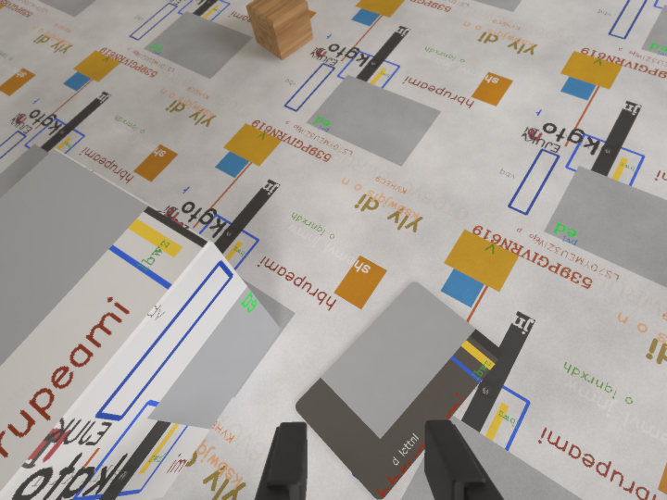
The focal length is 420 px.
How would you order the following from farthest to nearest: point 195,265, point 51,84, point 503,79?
1. point 51,84
2. point 503,79
3. point 195,265

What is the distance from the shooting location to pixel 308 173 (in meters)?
0.25

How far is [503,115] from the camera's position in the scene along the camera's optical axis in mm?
257

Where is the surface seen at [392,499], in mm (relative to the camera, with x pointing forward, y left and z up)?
(174, -24, -104)

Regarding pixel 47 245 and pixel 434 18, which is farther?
pixel 434 18

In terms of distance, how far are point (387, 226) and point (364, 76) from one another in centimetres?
11.8

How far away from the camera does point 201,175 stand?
26.1 cm

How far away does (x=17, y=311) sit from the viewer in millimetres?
122

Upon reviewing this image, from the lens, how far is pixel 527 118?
25.4 cm

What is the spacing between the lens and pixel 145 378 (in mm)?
129

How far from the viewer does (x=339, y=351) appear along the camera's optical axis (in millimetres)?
203

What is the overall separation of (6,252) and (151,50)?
0.807ft

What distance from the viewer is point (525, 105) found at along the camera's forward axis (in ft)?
0.85

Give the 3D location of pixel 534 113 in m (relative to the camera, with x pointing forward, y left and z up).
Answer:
(0.255, -0.123, 0.083)

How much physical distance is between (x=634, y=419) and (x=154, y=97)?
1.095ft

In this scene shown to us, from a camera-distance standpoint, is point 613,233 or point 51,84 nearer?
point 613,233

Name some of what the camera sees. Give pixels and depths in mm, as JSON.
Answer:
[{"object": "box", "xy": [111, 339], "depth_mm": 115}, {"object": "card", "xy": [396, 386], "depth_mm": 192}, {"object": "block", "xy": [281, 25], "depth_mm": 278}]

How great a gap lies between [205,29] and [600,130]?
0.941 ft
